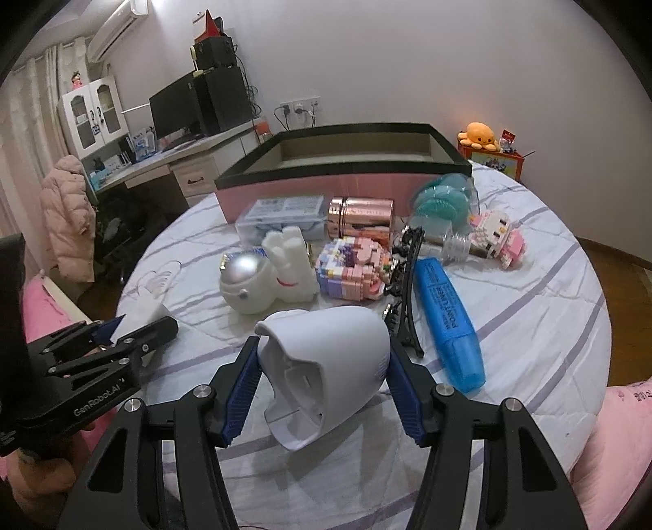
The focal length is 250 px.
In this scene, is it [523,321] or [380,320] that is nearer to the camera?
[380,320]

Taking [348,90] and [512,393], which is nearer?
[512,393]

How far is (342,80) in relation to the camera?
3.302 ft

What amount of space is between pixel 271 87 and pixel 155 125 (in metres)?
0.91

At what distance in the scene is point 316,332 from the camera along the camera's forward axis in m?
0.09

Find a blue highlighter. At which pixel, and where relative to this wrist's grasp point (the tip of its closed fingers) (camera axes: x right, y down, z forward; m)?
(446,322), offset (0.072, -0.012, 0.003)

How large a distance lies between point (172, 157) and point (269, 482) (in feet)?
4.45

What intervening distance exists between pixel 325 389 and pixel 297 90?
1.49 metres

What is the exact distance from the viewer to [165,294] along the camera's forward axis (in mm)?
209

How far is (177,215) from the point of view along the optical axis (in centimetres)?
211.6

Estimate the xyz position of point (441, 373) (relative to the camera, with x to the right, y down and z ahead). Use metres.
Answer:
(0.067, 0.052, 0.122)

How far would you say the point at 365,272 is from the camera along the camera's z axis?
0.17 m

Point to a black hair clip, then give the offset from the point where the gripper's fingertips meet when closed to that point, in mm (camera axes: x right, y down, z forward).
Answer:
(404, 298), offset (49, -25, 18)

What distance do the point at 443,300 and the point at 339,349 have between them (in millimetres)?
91

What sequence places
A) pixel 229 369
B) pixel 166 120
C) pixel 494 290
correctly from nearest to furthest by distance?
pixel 229 369 → pixel 494 290 → pixel 166 120

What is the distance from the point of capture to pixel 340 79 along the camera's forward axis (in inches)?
39.45

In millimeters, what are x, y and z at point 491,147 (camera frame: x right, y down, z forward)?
(772, -599, 826)

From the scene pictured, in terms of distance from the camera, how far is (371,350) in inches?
3.67

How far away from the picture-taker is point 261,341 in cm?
10.8
